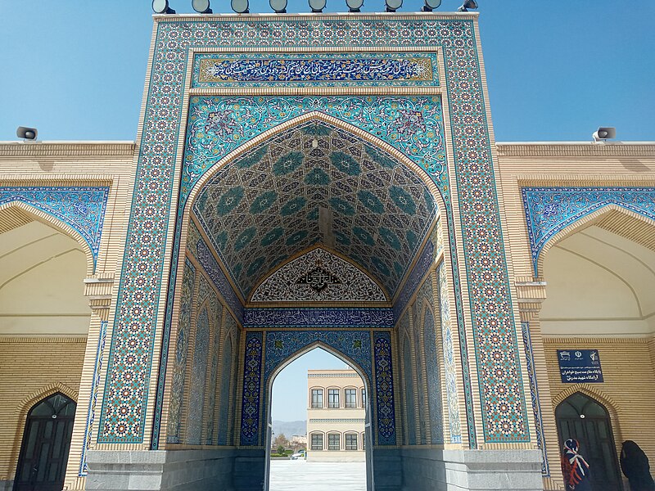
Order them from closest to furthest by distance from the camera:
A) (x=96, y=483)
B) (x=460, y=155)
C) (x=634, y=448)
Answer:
(x=96, y=483) → (x=460, y=155) → (x=634, y=448)

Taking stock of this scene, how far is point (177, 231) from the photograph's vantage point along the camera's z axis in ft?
17.3

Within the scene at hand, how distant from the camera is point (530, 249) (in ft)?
17.5

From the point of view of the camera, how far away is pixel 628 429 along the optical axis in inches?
287

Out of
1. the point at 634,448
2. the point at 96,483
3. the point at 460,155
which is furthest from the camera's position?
the point at 634,448

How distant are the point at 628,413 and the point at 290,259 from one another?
5246mm

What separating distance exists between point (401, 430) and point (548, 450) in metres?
3.40

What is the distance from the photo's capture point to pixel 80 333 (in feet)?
24.9

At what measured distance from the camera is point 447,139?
18.3 ft

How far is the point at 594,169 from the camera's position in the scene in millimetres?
5789

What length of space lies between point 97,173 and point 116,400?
7.55 ft

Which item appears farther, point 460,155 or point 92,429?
point 460,155

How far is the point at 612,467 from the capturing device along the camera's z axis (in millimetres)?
7293

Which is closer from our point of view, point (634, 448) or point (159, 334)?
point (159, 334)

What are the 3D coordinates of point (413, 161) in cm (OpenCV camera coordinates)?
(84, -82, 553)

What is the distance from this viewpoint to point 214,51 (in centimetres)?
598

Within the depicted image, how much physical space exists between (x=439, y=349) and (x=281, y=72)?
328cm

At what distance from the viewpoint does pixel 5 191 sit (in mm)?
5672

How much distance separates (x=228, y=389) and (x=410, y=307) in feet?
9.05

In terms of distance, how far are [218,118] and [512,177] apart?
303 centimetres

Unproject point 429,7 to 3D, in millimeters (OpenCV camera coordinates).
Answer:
(1119, -2611, 6211)

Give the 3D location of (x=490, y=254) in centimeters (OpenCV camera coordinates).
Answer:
(149, 8, 515)
